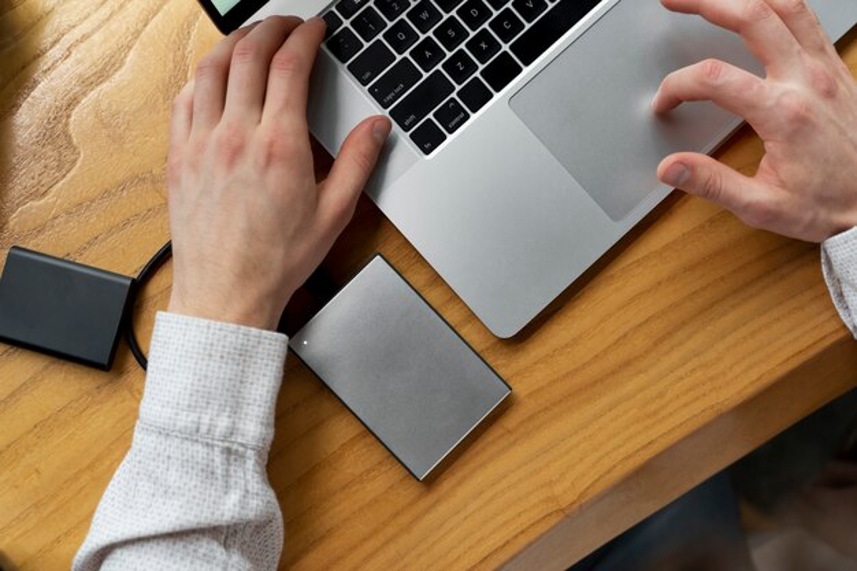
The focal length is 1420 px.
1. Guess the length of the silver external hard drive near (399, 367). I need it in millimetres. Digits only.
118
2. Can you estimate how wide the white ribbed sleeve cuff near (212, 379) actually is (millimetres)? Digits only.
79
3. How broad is the silver external hard drive near (399, 367) (millimetres)? Digits only.
79
4. What's the span of the laptop key near (422, 100) along its longest direction (millimetres)? Digits only.
42
5. How far does the white ribbed sleeve cuff near (212, 379) lie from the point of view of this shot (millimetres)? Digits only.
855
